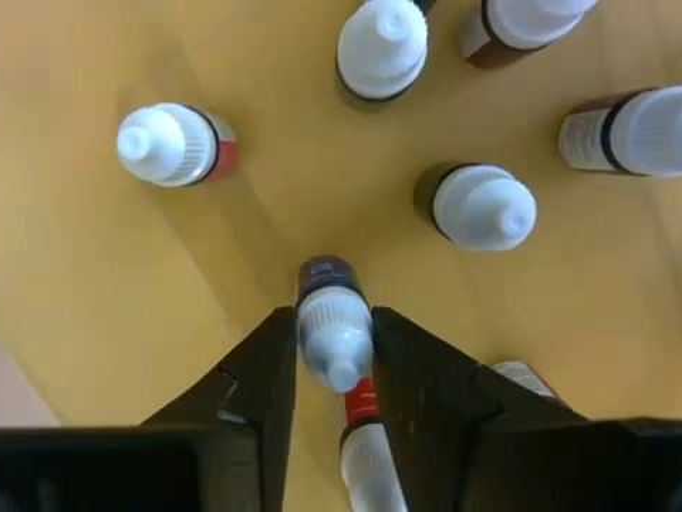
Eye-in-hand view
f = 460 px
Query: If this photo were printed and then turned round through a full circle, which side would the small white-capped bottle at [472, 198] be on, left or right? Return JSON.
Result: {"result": "right"}
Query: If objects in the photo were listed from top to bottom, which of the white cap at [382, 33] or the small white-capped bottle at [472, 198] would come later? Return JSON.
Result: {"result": "the small white-capped bottle"}
